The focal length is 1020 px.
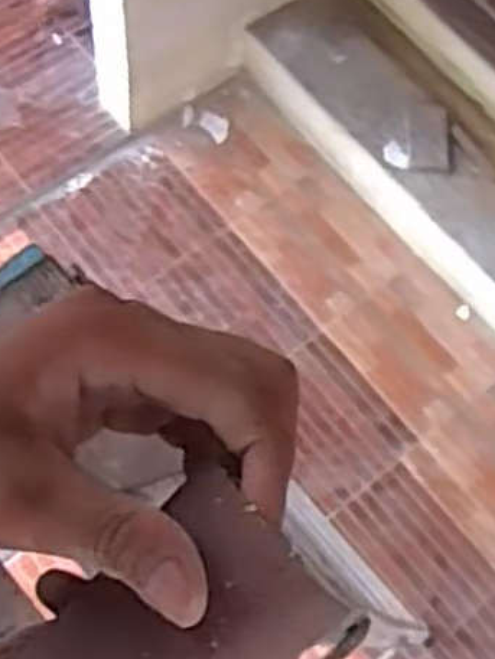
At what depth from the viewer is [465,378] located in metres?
2.659

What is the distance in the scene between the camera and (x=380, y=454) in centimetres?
255.5

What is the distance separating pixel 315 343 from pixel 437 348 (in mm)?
328

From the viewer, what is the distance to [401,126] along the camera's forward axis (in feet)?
8.971

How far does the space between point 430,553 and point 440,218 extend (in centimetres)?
86.6

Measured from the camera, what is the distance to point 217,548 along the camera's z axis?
0.821ft

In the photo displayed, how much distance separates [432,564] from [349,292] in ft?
2.497

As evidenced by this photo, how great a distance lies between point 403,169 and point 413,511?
907 millimetres

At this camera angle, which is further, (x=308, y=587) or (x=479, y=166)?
(x=479, y=166)

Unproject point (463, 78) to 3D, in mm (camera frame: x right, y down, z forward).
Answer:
(595, -689, 2786)

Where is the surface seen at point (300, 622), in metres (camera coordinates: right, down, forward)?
(0.013, 0.070, 0.243)

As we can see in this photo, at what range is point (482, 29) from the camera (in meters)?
2.656

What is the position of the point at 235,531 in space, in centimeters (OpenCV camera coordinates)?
(-0.3, 5.0, 24.9)

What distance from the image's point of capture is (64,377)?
0.261m

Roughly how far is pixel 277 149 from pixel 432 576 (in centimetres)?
127.7

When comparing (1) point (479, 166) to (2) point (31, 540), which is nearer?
(2) point (31, 540)

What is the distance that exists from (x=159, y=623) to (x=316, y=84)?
2.655 m

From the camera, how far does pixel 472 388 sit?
2.649 metres

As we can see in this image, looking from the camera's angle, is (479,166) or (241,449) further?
(479,166)

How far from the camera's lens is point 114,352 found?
261 mm

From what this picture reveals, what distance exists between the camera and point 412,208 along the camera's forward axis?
8.767ft
